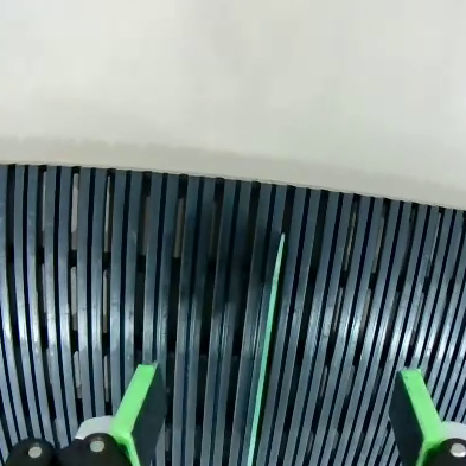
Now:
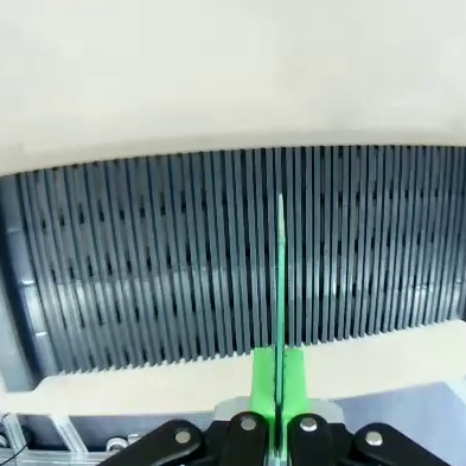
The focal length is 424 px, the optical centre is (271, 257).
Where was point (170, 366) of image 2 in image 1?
out of view
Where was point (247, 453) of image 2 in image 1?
on the gripper
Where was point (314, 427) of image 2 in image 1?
on the gripper
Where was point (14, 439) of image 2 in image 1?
out of view
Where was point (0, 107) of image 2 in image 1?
out of view
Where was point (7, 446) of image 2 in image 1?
out of view
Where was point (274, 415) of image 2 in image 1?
on the gripper
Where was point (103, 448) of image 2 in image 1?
out of view
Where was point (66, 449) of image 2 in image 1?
out of view
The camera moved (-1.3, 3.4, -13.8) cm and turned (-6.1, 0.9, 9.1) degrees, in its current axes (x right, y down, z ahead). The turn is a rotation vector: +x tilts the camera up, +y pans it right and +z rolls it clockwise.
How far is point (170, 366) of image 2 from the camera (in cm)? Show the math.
Same point in image 1: out of view, so can't triangulate
Depth by eye ≈ 38.4 cm
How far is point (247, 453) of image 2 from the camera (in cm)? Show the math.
Same point in image 1: it moves with the camera, so can't triangulate
Depth by eye ≈ 9.4 cm
